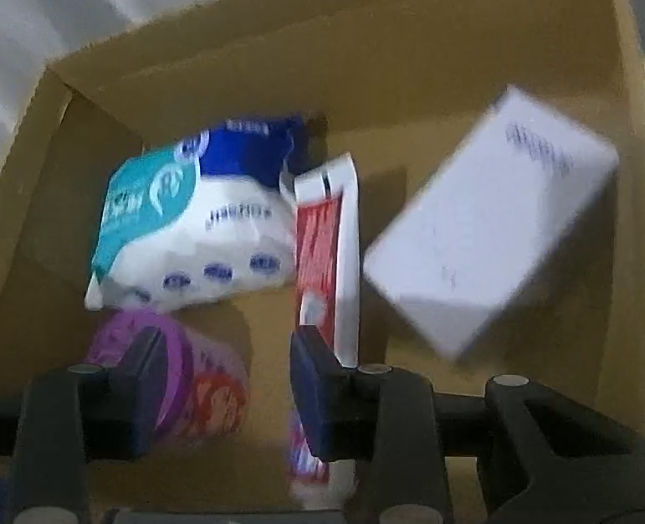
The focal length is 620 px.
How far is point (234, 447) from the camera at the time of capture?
0.276 m

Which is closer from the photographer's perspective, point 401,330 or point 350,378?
point 350,378

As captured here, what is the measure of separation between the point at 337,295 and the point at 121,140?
0.615 feet

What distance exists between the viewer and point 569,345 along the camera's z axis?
0.713ft

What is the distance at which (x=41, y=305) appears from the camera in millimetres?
304

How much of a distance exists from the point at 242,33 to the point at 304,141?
6.1 cm

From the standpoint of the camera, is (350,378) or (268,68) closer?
(350,378)

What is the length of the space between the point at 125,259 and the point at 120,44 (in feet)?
0.341

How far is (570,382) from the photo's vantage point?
212 millimetres

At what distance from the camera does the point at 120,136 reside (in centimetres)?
34.2

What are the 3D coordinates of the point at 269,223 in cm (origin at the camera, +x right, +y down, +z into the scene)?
(-2.2, -1.6, 25.4)

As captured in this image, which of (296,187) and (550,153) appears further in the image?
(296,187)

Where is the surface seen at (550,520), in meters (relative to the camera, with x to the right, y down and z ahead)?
(0.025, 0.028, 0.060)

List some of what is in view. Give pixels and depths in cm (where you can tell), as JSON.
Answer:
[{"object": "purple round container", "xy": [118, 341]}, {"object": "white carton", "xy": [486, 224], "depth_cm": 21.5}, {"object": "red toothpaste tube", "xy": [323, 241], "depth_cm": 24.2}]

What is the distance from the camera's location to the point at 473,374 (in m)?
0.233

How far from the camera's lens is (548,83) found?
23.9 cm

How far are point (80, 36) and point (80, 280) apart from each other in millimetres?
262

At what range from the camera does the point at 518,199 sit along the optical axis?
21.2cm
